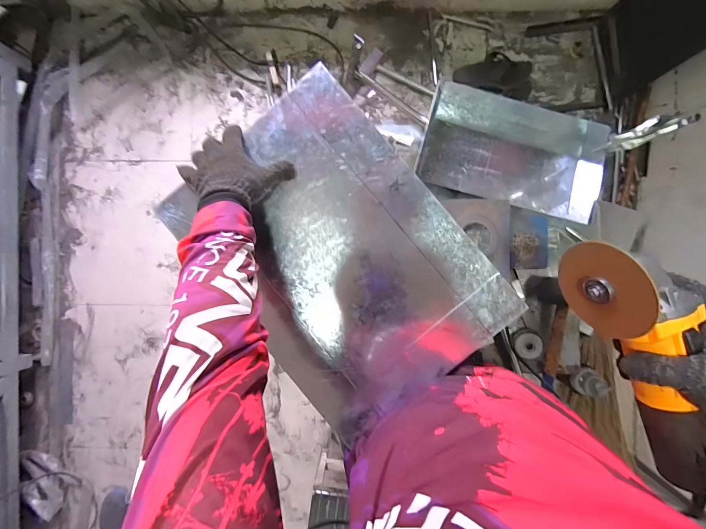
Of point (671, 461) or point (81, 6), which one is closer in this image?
point (671, 461)

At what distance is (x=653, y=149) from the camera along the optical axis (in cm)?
120.7

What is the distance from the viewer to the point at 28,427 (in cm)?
134.9

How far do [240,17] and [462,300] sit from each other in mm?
1398

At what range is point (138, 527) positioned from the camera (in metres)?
0.183

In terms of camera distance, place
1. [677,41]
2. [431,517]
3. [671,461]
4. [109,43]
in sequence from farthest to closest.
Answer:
1. [109,43]
2. [677,41]
3. [671,461]
4. [431,517]

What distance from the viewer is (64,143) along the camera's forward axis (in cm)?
125.3

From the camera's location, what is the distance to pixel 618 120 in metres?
1.280

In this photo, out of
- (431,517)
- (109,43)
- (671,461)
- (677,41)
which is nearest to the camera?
(431,517)

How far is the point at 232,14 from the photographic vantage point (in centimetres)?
123.2

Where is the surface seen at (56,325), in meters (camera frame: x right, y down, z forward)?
(-1.273, 0.262, 1.370)

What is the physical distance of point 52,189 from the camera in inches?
49.58

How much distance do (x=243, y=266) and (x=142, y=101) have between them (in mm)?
1339

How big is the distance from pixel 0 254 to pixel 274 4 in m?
1.368

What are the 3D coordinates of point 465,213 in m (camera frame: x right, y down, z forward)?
(0.201, -0.092, 0.570)

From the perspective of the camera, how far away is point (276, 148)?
50.7 cm

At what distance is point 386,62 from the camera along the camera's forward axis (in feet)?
4.200

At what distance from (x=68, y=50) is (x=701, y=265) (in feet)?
7.978

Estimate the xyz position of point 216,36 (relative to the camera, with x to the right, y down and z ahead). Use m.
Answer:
(-0.534, -0.898, 1.252)

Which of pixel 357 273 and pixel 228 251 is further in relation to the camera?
pixel 357 273

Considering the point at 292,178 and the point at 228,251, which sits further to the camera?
the point at 292,178

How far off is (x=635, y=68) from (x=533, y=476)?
5.290ft

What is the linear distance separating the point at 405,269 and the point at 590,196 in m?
0.474
